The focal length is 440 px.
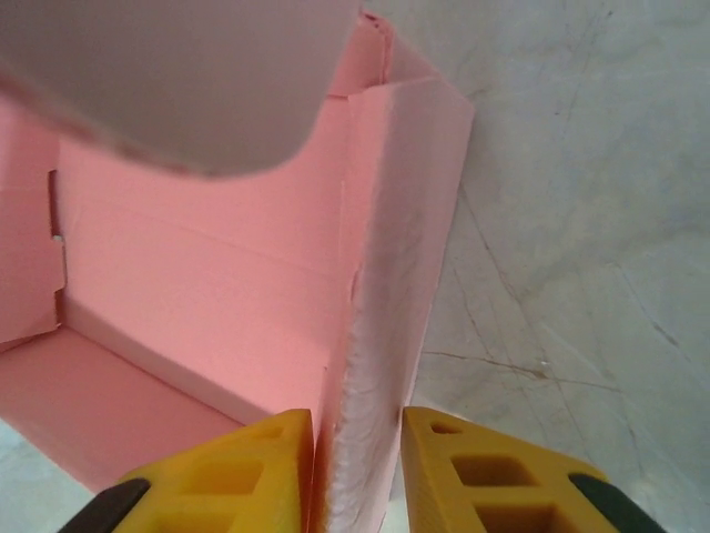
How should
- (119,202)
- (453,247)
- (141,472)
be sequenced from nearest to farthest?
(141,472) < (453,247) < (119,202)

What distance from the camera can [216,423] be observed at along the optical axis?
0.132m

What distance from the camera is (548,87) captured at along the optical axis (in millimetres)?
79

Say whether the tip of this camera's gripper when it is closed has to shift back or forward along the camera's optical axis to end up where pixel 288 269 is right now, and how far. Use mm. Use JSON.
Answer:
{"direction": "forward", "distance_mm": 19}

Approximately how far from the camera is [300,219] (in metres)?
0.107

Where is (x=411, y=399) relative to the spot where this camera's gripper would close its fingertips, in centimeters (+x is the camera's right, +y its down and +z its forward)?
(1.3, -0.3, 1.2)

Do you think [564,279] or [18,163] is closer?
[564,279]

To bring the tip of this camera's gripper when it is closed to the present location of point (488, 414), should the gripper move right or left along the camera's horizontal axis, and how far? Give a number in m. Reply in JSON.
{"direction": "right", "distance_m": 0.029}

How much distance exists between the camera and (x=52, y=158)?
152mm

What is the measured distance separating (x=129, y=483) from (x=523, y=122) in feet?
0.294

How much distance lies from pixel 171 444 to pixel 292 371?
4.3 centimetres

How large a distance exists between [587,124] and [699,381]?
0.049 metres

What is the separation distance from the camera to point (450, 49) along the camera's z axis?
8.5cm

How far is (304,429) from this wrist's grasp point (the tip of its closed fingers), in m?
0.016

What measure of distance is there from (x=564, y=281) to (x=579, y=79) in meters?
0.037

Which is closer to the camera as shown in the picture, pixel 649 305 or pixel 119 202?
pixel 649 305

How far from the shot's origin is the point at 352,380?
0.211 ft

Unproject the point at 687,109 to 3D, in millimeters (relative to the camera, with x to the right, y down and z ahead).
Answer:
(54, -26, 70)

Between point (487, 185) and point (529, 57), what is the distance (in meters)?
0.024

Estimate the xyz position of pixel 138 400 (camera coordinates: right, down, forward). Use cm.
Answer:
(-6.8, 4.2, 13.8)

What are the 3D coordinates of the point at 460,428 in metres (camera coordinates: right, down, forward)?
(0.020, 0.029, 0.079)

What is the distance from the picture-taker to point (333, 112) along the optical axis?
97 mm

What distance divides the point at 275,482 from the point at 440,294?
0.052 meters

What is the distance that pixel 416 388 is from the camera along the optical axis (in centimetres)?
10.4

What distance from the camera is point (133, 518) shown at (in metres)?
0.055

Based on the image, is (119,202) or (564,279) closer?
(564,279)

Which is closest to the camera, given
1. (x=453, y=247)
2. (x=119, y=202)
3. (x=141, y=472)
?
(x=141, y=472)
